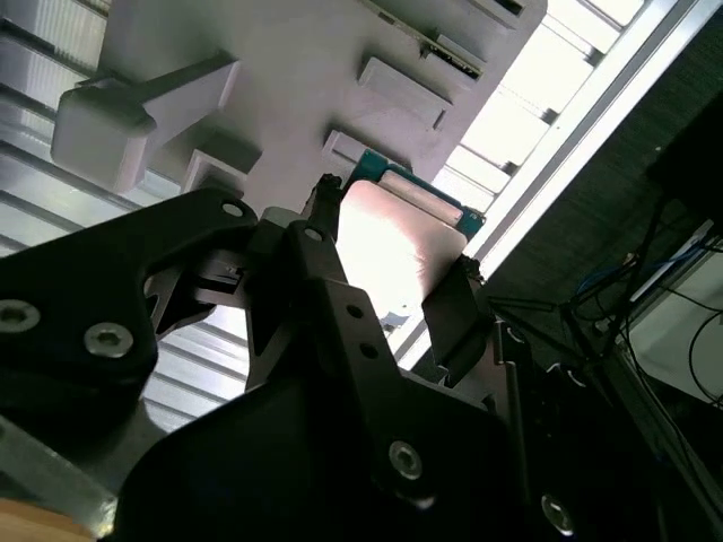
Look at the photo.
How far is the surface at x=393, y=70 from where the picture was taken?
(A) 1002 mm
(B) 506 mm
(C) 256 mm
C

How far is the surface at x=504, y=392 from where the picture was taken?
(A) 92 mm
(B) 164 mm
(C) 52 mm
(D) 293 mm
A

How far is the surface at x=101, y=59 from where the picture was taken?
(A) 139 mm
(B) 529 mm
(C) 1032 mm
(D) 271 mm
D

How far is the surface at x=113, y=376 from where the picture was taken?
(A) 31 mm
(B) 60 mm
B

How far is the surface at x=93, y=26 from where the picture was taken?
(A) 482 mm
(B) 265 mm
B

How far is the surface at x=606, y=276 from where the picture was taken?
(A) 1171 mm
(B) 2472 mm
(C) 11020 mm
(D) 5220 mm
A

